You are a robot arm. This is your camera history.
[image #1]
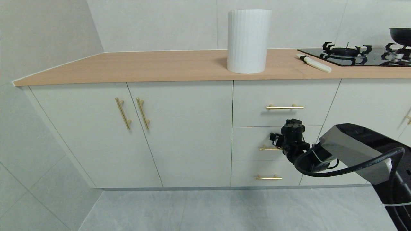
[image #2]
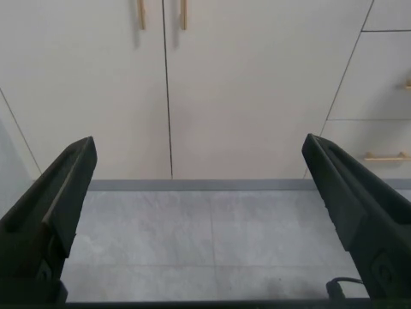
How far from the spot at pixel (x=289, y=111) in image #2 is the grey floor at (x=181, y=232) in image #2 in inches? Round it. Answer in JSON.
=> {"value_in": 19}
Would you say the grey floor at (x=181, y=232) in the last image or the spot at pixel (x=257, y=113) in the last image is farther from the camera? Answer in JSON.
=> {"value": "grey floor at (x=181, y=232) in the last image"}
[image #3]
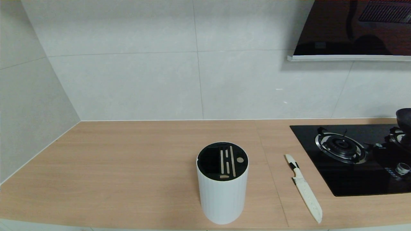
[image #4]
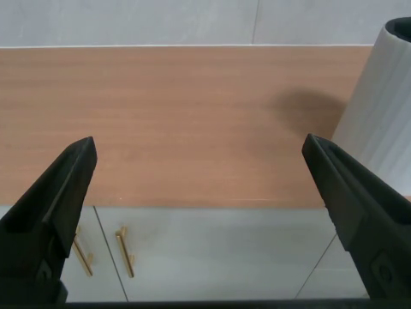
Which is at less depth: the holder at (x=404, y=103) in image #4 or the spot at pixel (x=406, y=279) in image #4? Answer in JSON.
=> {"value": "spot at pixel (x=406, y=279) in image #4"}
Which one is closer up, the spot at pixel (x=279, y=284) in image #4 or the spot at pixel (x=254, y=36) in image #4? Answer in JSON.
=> {"value": "spot at pixel (x=279, y=284) in image #4"}
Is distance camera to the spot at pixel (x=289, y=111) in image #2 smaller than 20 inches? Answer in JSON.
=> {"value": false}
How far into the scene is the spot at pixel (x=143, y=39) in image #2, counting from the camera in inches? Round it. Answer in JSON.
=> {"value_in": 23}
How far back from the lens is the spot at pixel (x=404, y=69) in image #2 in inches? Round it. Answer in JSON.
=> {"value_in": 28}
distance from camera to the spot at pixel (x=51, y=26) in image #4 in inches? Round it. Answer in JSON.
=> {"value_in": 31}
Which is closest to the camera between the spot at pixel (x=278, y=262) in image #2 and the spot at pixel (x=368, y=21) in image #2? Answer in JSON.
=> {"value": "spot at pixel (x=368, y=21) in image #2"}
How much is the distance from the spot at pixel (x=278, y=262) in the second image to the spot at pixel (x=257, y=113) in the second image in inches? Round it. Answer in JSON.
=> {"value_in": 18}
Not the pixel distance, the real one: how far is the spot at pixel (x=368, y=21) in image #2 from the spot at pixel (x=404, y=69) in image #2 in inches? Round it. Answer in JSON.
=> {"value_in": 7}
